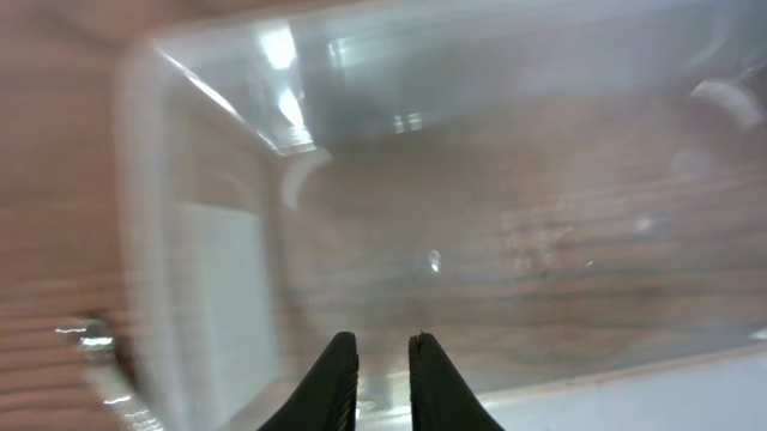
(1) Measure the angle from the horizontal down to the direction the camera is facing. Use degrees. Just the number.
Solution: 85
